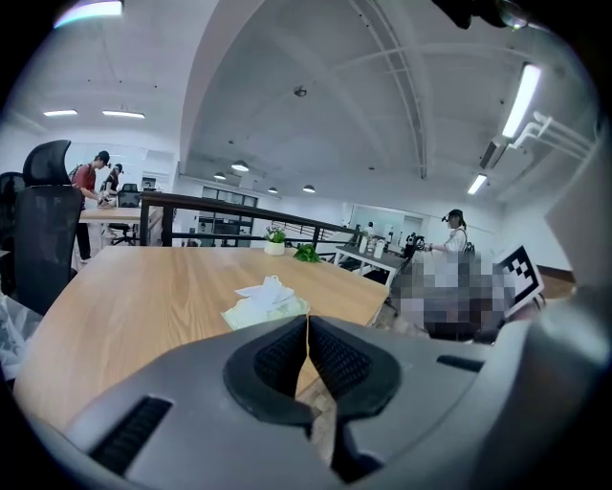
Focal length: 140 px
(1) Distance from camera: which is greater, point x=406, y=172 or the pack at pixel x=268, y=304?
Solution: point x=406, y=172
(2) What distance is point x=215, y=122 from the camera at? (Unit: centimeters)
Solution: roughly 288.1 centimeters
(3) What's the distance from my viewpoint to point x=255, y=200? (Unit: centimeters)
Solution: roughly 672.0 centimeters
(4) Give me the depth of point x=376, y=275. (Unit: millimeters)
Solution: roughly 1987 millimeters
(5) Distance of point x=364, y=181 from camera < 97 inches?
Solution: no
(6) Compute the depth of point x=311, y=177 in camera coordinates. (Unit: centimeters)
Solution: roughly 586.9 centimeters
